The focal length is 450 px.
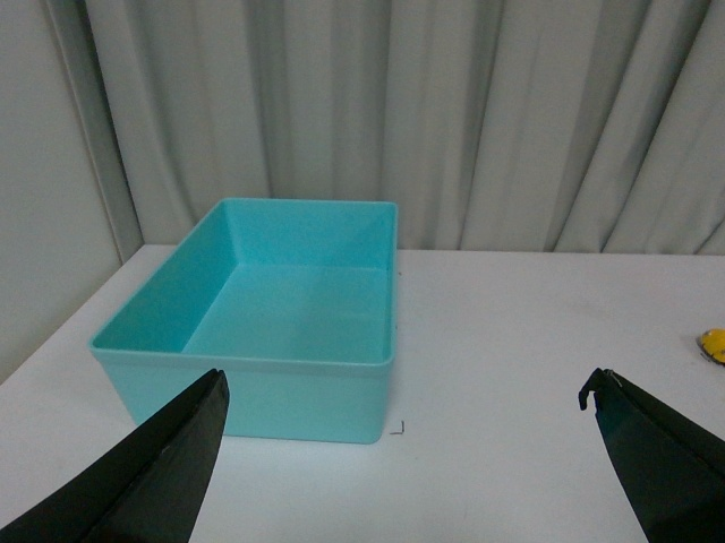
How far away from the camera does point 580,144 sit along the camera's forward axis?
1.814ft

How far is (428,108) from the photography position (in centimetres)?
52.9

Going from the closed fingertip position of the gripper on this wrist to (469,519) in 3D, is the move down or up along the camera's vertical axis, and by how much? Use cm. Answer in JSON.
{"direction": "down", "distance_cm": 15.8}

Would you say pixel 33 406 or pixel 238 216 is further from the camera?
pixel 238 216

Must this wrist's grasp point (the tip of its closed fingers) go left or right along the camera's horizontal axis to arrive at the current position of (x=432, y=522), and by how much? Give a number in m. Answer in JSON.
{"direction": "right", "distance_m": 0.042}

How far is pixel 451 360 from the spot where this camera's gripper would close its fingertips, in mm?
392

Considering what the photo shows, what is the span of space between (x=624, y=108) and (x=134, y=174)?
603 mm

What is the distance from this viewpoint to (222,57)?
1.639ft

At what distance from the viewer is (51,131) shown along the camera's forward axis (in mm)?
516

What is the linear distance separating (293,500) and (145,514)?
0.303 meters

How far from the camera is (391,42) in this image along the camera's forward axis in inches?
19.30

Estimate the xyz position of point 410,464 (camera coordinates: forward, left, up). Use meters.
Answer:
(0.371, -0.040, -0.154)

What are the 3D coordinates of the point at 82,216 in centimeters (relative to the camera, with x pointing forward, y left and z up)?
(56.9, 35.5, 7.8)

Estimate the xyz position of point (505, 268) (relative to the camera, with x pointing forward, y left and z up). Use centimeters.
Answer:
(66.5, -21.1, 1.4)

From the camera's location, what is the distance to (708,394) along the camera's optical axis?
445mm

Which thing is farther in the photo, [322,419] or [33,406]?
[33,406]

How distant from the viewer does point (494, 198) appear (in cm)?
58.5

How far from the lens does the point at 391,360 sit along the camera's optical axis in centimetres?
31.7

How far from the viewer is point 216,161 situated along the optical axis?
56.2 cm

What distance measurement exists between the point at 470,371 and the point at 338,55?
0.374 meters

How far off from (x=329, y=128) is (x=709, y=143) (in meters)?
0.459

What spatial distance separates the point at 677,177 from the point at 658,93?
4.45 inches

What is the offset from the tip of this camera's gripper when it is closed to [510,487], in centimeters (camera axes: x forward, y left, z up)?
(25.3, -10.8, -14.4)

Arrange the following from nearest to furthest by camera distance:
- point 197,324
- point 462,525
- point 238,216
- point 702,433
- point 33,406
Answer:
point 702,433 < point 462,525 < point 33,406 < point 197,324 < point 238,216

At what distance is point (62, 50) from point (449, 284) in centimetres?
53.6

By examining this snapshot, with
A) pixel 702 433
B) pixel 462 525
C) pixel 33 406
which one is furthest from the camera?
pixel 33 406

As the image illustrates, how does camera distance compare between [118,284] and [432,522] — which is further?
[118,284]
